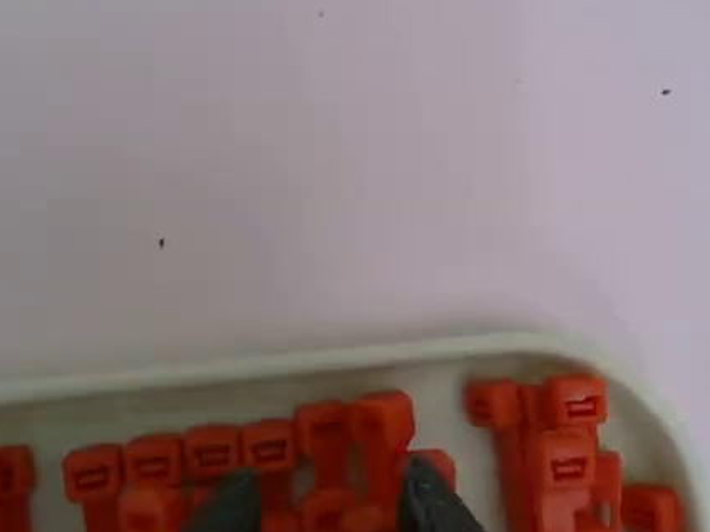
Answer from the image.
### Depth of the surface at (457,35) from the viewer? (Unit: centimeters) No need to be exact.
Roughly 13 cm.

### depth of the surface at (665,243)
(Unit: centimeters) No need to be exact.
Roughly 13 cm.

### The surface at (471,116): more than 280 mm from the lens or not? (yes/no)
No.

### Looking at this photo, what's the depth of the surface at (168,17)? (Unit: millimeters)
Roughly 125 mm.

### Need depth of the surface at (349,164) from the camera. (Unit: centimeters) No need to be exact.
Roughly 13 cm.

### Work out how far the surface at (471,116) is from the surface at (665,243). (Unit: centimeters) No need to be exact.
Roughly 5 cm.

